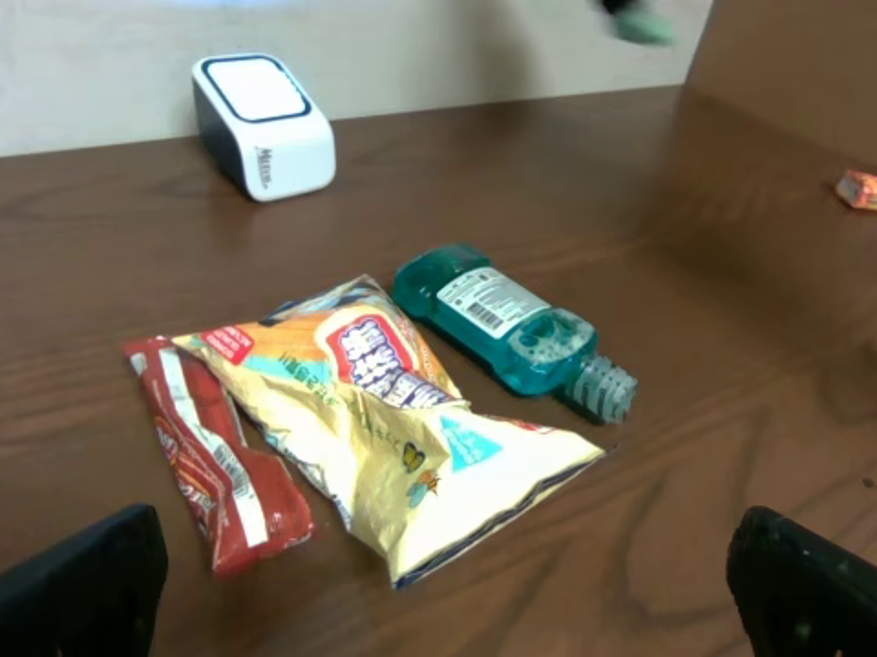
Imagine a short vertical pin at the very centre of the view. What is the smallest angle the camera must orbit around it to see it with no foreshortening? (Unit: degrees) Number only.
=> 39
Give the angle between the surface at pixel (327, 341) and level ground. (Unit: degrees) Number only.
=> 26
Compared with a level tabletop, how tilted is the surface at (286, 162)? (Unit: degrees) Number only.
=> 87
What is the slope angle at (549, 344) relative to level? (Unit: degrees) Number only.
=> 15
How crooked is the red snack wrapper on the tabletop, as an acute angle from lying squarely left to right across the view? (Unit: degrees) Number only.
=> 56
